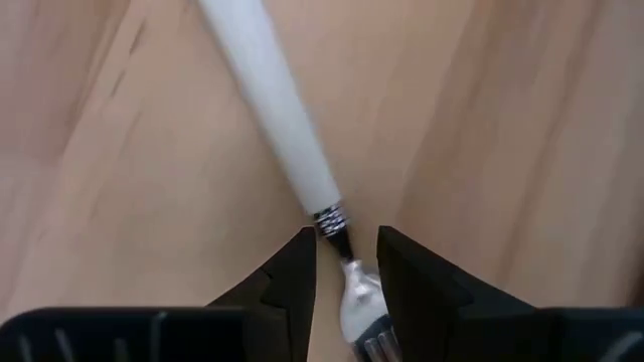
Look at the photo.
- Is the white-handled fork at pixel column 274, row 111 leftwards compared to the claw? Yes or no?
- Yes
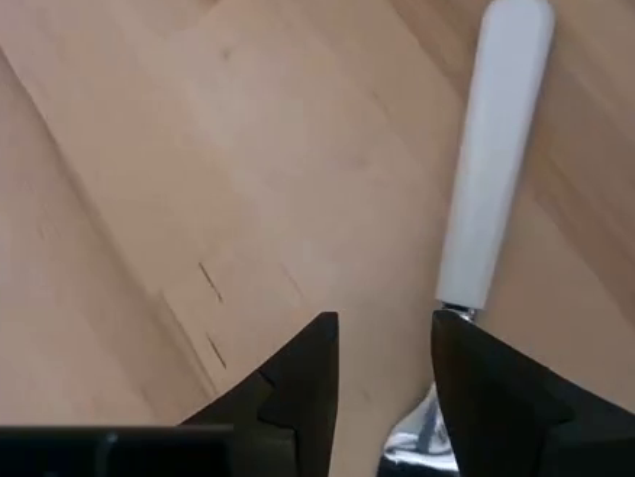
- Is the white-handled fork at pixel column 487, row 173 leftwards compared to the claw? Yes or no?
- No
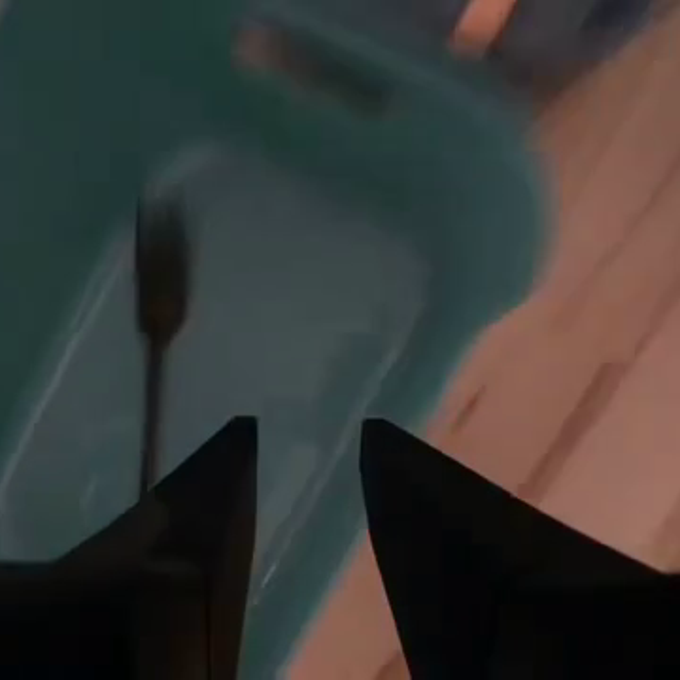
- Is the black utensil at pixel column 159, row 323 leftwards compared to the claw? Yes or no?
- Yes
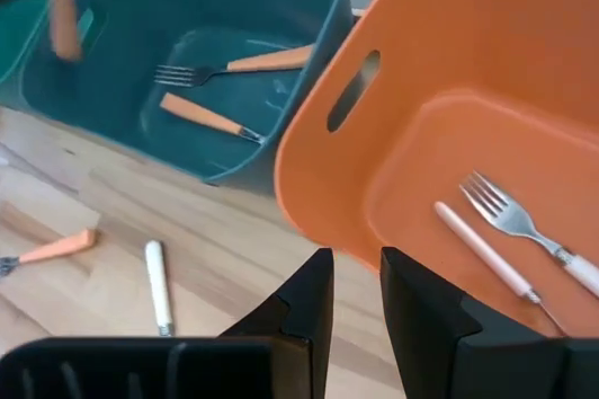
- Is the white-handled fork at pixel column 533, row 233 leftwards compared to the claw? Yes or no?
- No
